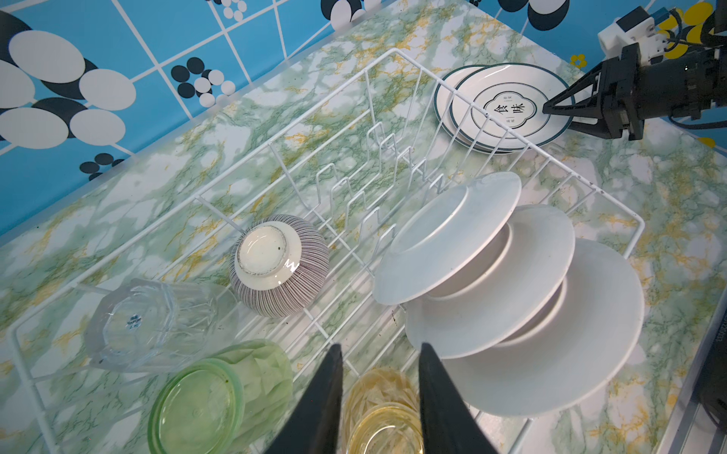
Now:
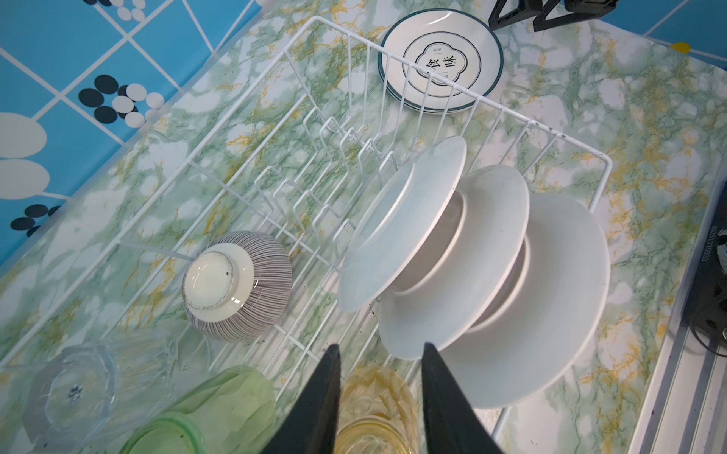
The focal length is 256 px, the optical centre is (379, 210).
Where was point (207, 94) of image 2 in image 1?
[276, 92]
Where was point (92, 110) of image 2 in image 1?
[177, 84]
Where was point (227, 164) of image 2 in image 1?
[282, 155]
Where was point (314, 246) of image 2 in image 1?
[352, 244]
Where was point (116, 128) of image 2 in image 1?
[190, 104]
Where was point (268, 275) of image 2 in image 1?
[312, 259]
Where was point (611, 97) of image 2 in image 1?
[640, 172]
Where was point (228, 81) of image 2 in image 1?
[296, 85]
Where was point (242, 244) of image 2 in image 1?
[293, 226]
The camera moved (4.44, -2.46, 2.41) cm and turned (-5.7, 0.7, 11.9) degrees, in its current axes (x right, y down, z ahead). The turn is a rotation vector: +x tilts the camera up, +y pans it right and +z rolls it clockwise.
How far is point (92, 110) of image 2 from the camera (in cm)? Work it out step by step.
Same point in image 1: (177, 84)
Lens distortion: small, but non-square pixels can throw off triangulation
Depth ~ 36.3 cm
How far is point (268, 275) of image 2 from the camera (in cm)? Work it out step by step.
Same point in image 1: (312, 259)
Lens distortion: small
Corrected for the turn = (312, 259) rotated by (5.7, -0.7, -11.9) degrees = (319, 246)
Parallax in x = 319 - 268 = 51 px
Pixels from centre = 319 - 379 = -60 px
Depth = (focal length * move right - pixels from centre * move ahead) / parallax = (256 * 4.44 - (-60) * 2.41) / 51 = (1136.64 - (-144.6)) / 51 = 1281.24 / 51 = 25.1 cm
